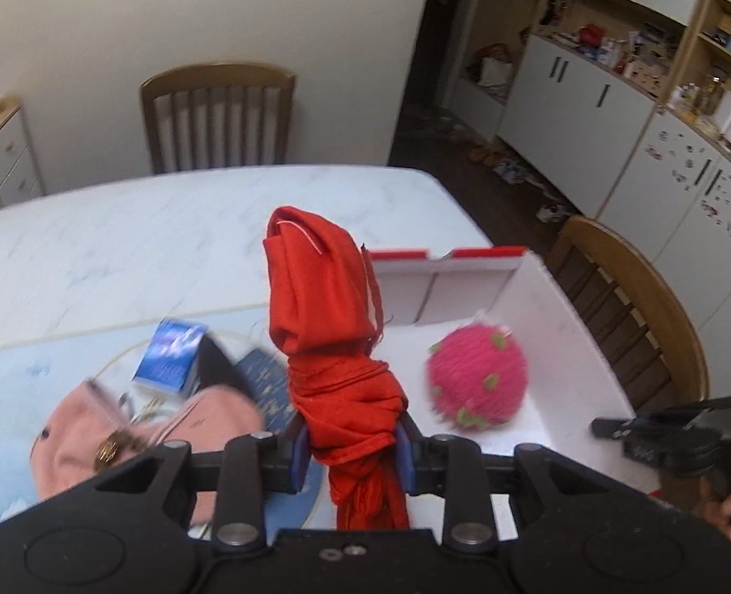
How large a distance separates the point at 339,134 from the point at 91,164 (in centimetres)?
85.2

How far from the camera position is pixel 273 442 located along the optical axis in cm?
10.4

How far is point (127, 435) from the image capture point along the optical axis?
245mm

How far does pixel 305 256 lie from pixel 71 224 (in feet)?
1.70

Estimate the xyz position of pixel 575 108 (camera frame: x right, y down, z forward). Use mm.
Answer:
(1151, -1057, 1787)

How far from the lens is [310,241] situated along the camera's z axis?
0.14 metres

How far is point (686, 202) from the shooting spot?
1.29 metres

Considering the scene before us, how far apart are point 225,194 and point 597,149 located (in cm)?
194.8

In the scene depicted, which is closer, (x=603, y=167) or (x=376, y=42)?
(x=376, y=42)

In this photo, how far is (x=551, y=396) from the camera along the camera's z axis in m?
0.36

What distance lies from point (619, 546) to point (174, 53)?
126.8cm

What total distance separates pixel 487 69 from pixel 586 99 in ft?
3.25

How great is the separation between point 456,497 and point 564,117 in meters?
2.37

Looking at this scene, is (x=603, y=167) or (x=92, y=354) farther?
(x=603, y=167)

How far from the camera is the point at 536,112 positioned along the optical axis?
207.1 centimetres

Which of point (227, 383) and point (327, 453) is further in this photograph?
point (227, 383)

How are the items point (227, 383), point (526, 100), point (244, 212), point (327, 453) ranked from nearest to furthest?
point (327, 453) < point (227, 383) < point (244, 212) < point (526, 100)

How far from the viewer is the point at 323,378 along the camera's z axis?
129 millimetres

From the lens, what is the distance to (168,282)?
41.1 centimetres

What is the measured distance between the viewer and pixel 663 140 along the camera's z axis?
4.404 feet

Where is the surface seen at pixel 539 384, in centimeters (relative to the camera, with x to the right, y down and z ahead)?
(18.2, 8.9, 37.9)

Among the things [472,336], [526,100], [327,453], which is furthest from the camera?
[526,100]

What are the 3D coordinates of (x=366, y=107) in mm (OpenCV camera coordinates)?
(5, -654, 1258)
